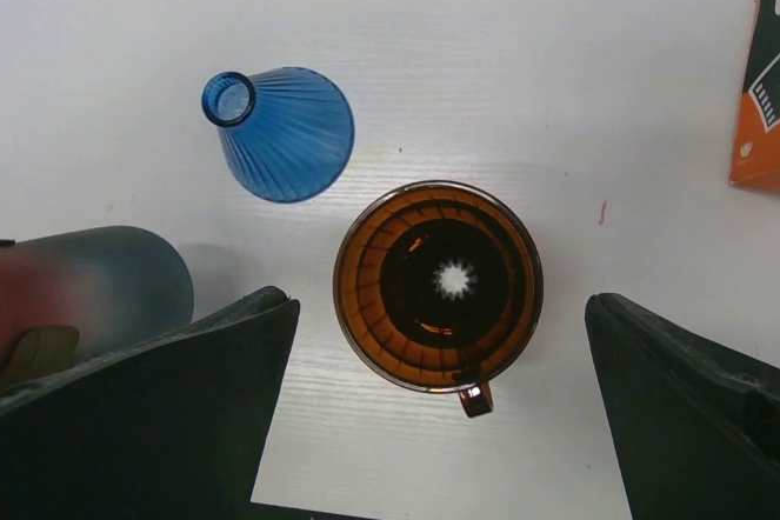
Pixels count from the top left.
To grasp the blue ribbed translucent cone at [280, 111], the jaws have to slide left.
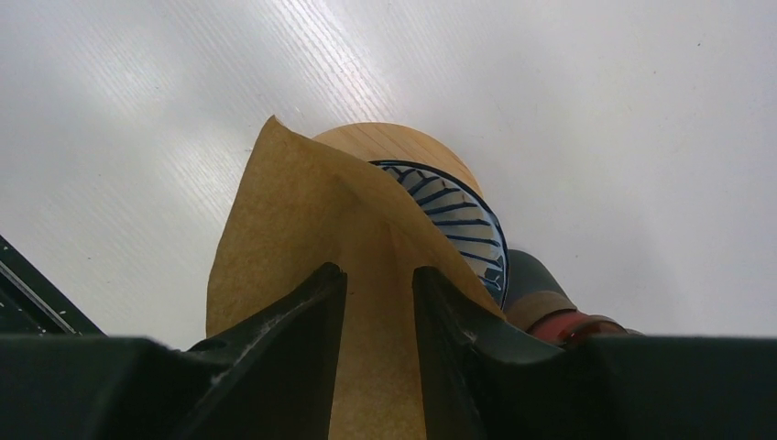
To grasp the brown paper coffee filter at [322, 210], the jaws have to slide left.
